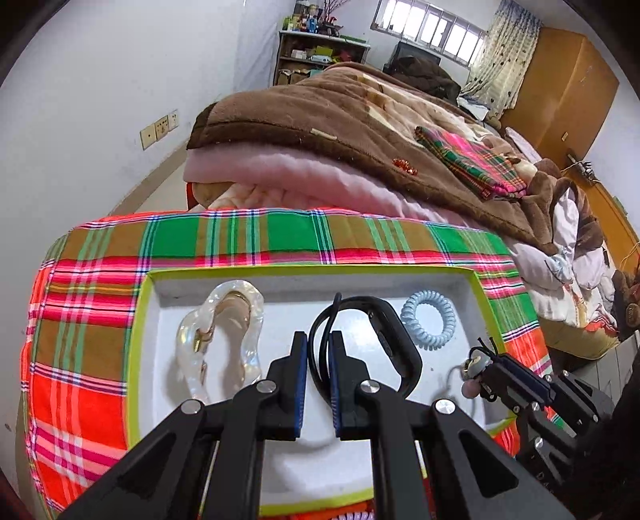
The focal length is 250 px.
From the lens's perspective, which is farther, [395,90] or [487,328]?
[395,90]

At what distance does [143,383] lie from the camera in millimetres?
116

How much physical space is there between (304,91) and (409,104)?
563 millimetres

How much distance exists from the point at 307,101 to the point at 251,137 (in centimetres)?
14.7

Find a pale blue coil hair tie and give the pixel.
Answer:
(428, 324)

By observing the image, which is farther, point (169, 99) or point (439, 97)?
point (439, 97)

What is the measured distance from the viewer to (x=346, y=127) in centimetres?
37.0

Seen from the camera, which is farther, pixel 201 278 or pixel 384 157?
pixel 384 157

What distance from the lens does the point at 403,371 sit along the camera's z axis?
0.380 ft

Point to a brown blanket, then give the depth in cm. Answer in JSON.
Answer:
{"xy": [360, 132], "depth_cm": 38.7}

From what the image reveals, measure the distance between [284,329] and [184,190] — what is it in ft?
3.382

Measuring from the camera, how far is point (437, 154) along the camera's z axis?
1.701 ft

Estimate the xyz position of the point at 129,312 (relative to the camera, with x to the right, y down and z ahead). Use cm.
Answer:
(-14.7, 2.9, 15.2)

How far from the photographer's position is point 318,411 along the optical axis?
0.474ft

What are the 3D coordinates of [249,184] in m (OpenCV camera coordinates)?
(-0.102, -0.138, 0.347)

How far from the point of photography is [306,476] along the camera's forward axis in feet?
0.387

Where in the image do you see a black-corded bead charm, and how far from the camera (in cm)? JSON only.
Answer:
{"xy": [474, 370], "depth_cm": 13.8}

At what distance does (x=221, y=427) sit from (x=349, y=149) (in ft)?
1.198

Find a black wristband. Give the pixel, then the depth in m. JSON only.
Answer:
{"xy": [396, 344], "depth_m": 0.118}

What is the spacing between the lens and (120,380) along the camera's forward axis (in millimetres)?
123

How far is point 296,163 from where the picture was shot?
0.321 m
